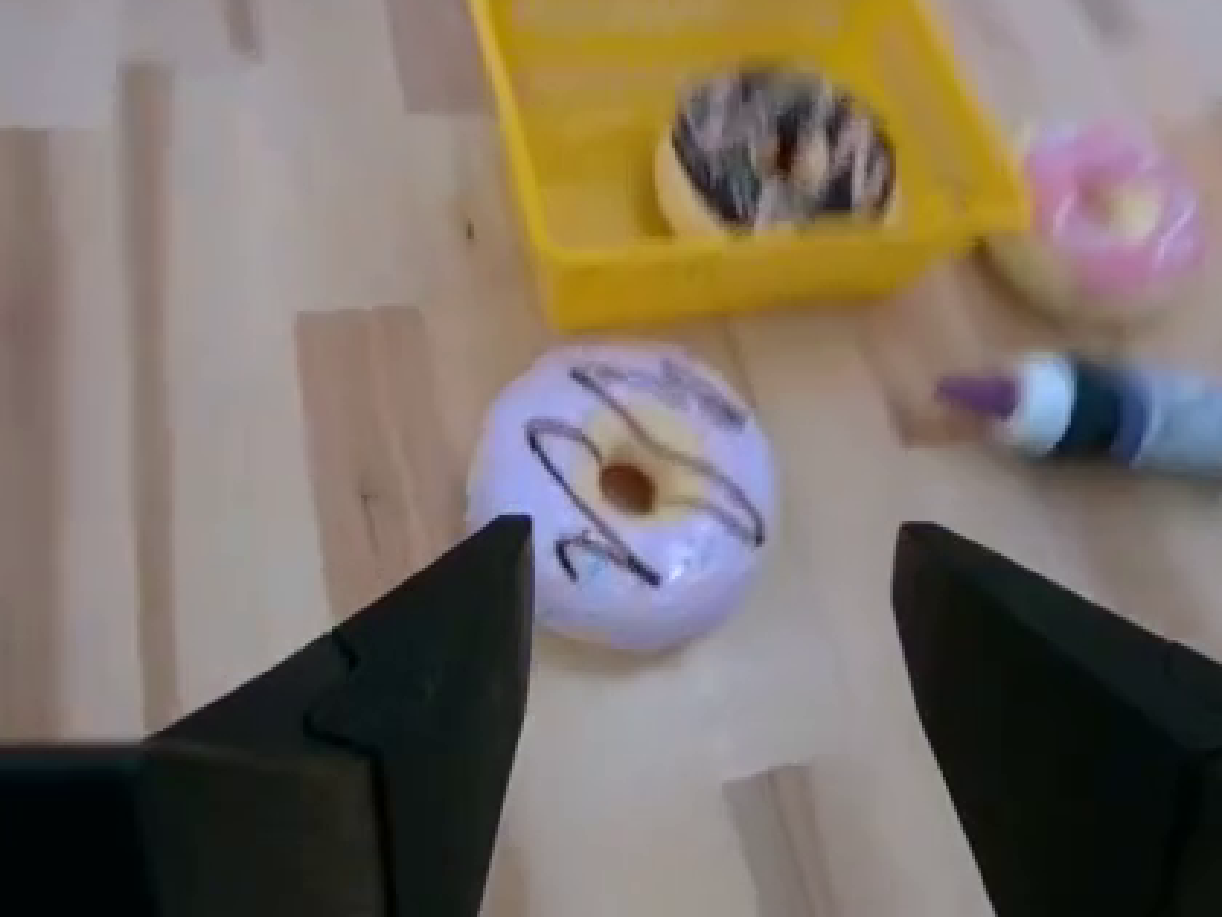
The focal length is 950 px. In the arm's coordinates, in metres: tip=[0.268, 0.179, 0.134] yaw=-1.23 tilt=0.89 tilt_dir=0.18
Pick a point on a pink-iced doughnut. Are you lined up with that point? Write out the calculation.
Pink-iced doughnut: pixel (1104, 257)
Spot straight below the gripper: (555, 757)
Error right in the image ≈ 0.177 m
Error up in the image ≈ 0.160 m
Image right, in the arm's axes = (cos(yaw), sin(yaw)) = (cos(-1.23), sin(-1.23)) = (0.334, -0.942)
Image up, in the arm's axes = (-sin(yaw), cos(yaw)) = (0.942, 0.334)
Move = error right × image right + error up × image up = 0.177 × (0.334, -0.942) + 0.160 × (0.942, 0.334) = (0.210, -0.113) m
New position = tip + move = (0.268, 0.179) + (0.210, -0.113) = (0.478, 0.066) m
Length of the move = √(0.210² + (-0.113)²) = 0.238 m
Lined up (within 0.02 m)? 0.238 ≥ 0.02, so no
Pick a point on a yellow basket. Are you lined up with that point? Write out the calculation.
Yellow basket: pixel (606, 27)
Spot straight below the gripper: (555, 757)
Error right in the image ≈ 0.003 m
Error up in the image ≈ 0.220 m
Image right, in the arm's axes = (cos(yaw), sin(yaw)) = (cos(-1.23), sin(-1.23)) = (0.334, -0.942)
Image up, in the arm's axes = (-sin(yaw), cos(yaw)) = (0.942, 0.334)
Move = error right × image right + error up × image up = 0.003 × (0.334, -0.942) + 0.220 × (0.942, 0.334) = (0.208, 0.071) m
New position = tip + move = (0.268, 0.179) + (0.208, 0.071) = (0.476, 0.250) m
Length of the move = √(0.208² + 0.071²) = 0.220 m
Lined up (within 0.02 m)? 0.220 ≥ 0.02, so no
